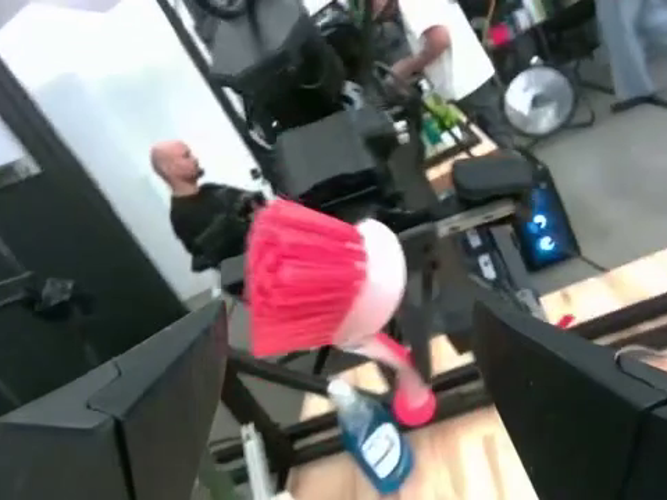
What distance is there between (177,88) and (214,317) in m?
3.669

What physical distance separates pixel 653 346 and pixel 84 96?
12.492 feet

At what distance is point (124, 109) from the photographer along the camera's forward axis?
3368 mm

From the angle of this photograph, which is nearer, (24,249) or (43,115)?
(43,115)

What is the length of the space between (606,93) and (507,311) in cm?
443.6

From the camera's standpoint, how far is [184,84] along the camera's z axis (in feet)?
10.966

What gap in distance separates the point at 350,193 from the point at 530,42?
13.350 feet

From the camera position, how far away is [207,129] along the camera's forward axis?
136.24 inches

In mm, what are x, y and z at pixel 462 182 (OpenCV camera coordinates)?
(67, -35, 239)

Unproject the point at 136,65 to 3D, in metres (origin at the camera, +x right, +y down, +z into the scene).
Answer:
(-1.466, -1.371, 3.284)

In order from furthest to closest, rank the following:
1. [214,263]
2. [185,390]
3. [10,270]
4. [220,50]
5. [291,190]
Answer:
[10,270] → [214,263] → [220,50] → [291,190] → [185,390]

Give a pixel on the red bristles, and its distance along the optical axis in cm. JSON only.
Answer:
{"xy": [300, 279], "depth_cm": 14.3}

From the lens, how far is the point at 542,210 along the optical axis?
6.766ft

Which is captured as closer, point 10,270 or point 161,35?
point 10,270

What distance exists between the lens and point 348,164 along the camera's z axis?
0.215 metres

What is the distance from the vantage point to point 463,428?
61.0 cm

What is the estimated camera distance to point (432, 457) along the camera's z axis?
1.953 feet

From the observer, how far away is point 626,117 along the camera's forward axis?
124.82 inches
